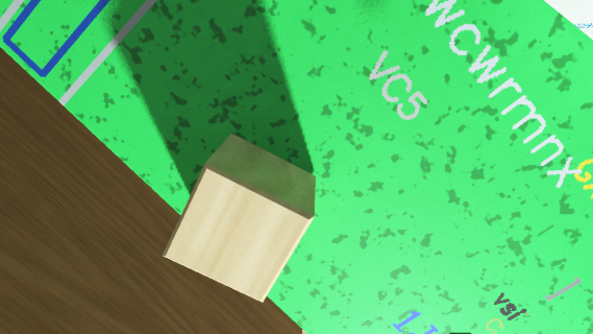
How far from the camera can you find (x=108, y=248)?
530 millimetres

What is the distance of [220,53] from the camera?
0.14 meters

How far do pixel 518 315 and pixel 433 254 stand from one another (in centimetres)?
5.2

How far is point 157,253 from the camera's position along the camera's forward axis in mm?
598

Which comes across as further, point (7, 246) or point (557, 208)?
point (7, 246)

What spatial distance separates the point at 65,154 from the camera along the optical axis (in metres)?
0.58

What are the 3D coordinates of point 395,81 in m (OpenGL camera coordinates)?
(0.037, 0.032, -0.142)

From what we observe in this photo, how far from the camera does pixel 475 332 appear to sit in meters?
0.18

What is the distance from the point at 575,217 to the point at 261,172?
13.0 cm

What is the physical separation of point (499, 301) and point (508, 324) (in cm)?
1.4

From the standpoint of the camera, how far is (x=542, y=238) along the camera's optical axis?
160mm

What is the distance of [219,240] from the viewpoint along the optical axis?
12.5 centimetres

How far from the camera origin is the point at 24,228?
454 mm

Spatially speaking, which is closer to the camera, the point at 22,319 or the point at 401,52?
the point at 401,52

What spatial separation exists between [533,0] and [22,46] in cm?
18.7

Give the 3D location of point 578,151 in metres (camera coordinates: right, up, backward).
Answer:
(0.109, 0.006, -0.146)

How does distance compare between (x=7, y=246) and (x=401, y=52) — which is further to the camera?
(x=7, y=246)
